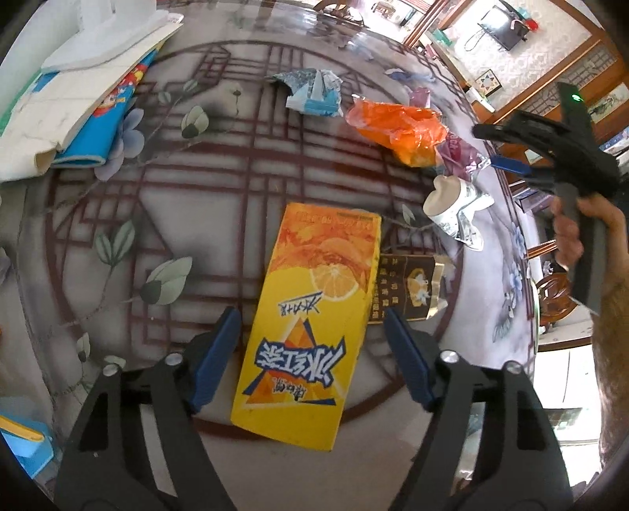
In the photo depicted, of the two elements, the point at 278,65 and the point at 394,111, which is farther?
the point at 278,65

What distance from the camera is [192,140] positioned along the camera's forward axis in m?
0.169

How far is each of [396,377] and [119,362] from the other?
20.8 centimetres

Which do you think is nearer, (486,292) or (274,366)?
(274,366)

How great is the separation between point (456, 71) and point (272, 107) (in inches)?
116.41

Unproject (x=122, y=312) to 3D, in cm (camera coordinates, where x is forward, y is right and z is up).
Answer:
(11.9, -12.6, -4.3)

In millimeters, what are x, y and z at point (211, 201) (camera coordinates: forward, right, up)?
(162, -73, 33)

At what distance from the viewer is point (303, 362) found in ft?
0.374

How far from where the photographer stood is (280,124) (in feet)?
0.662

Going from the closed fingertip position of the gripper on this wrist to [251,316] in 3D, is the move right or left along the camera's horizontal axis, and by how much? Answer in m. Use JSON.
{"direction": "left", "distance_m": 0.040}

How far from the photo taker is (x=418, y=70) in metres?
0.371

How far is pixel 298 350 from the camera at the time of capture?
117 millimetres

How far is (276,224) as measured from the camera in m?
0.173

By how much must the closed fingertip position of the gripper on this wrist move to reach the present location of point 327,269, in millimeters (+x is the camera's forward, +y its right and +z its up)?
(3, 8, 22)

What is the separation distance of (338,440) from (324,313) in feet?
0.376

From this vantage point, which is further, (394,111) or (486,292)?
(486,292)

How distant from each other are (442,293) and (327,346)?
0.152m

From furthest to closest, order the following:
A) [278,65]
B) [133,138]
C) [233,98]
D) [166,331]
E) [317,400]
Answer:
[278,65], [233,98], [133,138], [166,331], [317,400]

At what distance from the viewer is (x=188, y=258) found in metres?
0.146

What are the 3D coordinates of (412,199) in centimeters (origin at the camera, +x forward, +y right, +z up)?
(23.0, 10.2, 4.8)

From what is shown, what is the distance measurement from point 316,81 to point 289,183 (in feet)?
0.358

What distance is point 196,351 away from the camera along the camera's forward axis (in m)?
0.079

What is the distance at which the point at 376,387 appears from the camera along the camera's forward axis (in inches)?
6.38

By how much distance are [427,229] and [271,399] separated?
0.207 metres

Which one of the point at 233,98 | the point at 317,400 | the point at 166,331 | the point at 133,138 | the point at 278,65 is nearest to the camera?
the point at 317,400

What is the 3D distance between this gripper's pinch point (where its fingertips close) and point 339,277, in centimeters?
2.3

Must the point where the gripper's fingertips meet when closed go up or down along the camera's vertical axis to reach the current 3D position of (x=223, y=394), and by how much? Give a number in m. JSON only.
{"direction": "down", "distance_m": 0.061}
